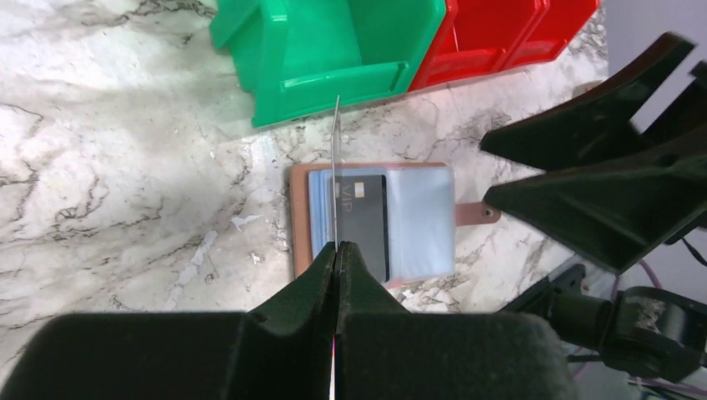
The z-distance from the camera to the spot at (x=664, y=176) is 165mm.
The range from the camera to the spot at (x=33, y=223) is 170mm.
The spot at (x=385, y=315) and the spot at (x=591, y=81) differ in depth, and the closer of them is the spot at (x=385, y=315).
